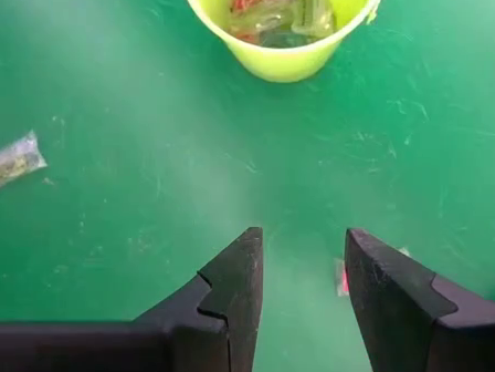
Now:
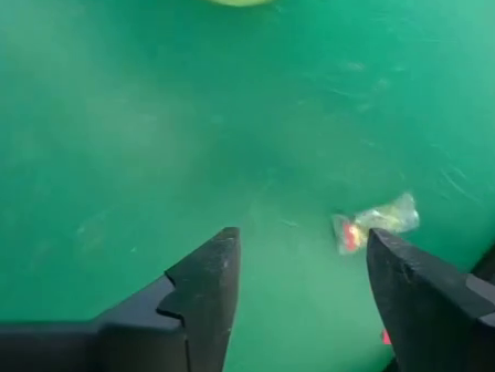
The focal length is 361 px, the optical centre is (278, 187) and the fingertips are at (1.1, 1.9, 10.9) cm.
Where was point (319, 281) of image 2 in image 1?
[317, 318]
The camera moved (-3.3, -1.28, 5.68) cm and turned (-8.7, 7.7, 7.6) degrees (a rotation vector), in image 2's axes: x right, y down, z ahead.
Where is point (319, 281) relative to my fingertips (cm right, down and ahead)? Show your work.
Same point in image 1: (317, 318)
Lens distortion: small
Corrected for the turn = (317, 318) rotated by (8.7, -7.7, -7.6) degrees = (280, 255)
Shift in x = 280 − 319 = -39 px
Pixels from centre = 280 − 278 = 2 px
Depth = (focal length × move right − pixels from centre × move ahead) ÷ shift = (361 × (-3.3) − 2 × 5.68) ÷ (-39) = (-1191.3 − 11.36) ÷ (-39) = -1202.66 ÷ (-39) = 30.8 cm
Right of the camera = (x − centre x) × depth ÷ focal length = (319 − 278) × 30.8 ÷ 361 = 3.5 cm
Down from the camera = (y − centre y) × depth ÷ focal length = (281 − 187) × 30.8 ÷ 361 = 8.0 cm
From the fingertips = (right, down, depth) − fingertips = (3.5, 8.0, 30.8) − (1.1, 1.9, 10.9) = (2.4, 6.1, 19.9) cm
Between the fingers? no
